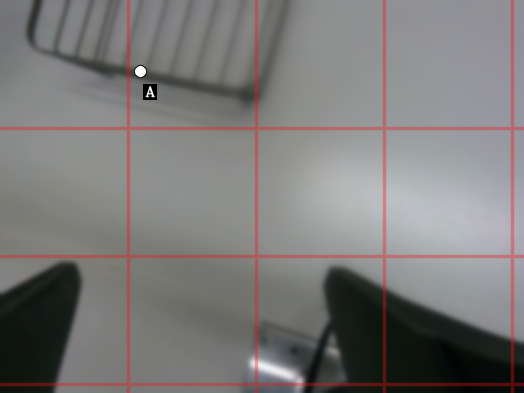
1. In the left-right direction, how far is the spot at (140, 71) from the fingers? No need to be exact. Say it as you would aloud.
left six centimetres
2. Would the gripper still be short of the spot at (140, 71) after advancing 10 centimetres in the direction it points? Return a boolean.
true
